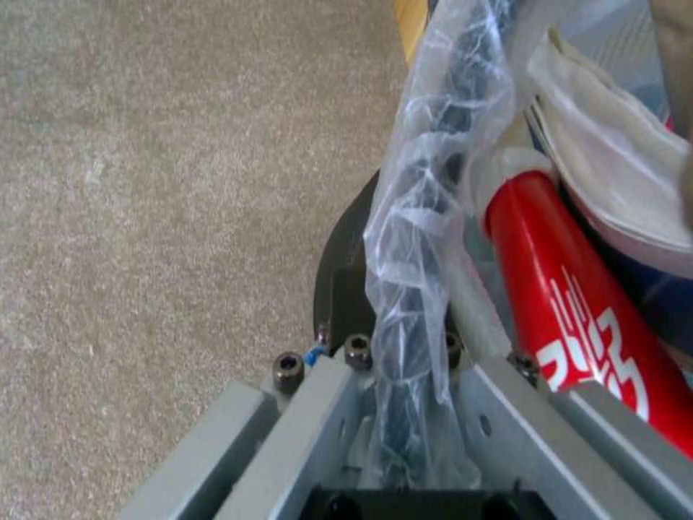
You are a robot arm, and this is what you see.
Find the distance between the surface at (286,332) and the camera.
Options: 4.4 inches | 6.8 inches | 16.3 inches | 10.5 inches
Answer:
16.3 inches
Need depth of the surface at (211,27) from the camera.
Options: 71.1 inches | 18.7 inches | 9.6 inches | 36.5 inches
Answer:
18.7 inches
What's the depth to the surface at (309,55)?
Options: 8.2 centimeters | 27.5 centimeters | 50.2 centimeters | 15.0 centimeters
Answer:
50.2 centimeters
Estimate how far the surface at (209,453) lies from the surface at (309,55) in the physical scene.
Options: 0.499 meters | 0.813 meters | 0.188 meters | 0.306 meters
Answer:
0.499 meters
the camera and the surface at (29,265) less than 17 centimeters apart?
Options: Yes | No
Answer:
No
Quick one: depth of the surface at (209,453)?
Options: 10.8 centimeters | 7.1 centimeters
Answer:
7.1 centimeters
